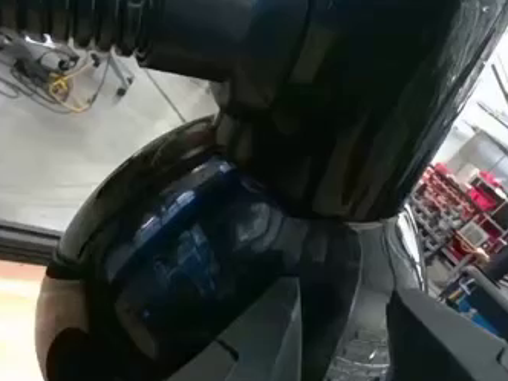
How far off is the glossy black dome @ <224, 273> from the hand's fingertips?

Approximately 2.8 cm.

